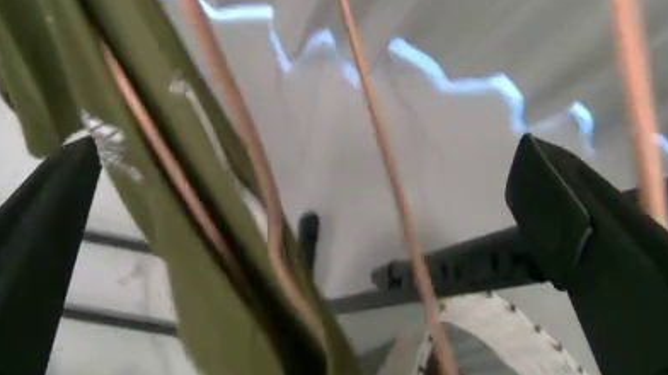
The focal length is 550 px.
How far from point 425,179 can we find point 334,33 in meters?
0.380

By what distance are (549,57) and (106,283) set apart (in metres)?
1.017

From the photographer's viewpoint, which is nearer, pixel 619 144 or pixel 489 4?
pixel 489 4

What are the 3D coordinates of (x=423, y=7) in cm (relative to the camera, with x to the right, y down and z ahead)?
(16.7, -34.2, 106.4)

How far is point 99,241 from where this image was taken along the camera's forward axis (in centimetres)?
100.9

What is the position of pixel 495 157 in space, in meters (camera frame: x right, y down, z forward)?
(0.364, -0.070, 1.324)

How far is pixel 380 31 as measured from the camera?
1129 millimetres

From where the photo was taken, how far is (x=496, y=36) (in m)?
1.165

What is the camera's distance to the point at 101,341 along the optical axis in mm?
977

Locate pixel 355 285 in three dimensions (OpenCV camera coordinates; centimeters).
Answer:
(4.0, 19.8, 114.8)

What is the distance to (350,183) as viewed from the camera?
1196 mm

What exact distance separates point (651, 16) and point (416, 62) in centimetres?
46.5

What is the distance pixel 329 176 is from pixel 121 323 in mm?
508

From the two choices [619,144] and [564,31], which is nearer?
[564,31]

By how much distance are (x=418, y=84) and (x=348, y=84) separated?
16.9cm

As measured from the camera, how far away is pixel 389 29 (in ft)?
3.643

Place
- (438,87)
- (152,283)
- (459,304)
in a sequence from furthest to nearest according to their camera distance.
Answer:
1. (438,87)
2. (152,283)
3. (459,304)

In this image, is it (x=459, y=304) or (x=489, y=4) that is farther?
(x=489, y=4)

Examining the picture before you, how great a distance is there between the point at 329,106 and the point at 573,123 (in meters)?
0.606

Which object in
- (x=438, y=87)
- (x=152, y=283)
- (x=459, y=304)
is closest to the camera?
(x=459, y=304)

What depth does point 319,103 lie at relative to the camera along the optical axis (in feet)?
4.026

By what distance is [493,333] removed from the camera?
32.31 inches

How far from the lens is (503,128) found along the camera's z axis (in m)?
1.351
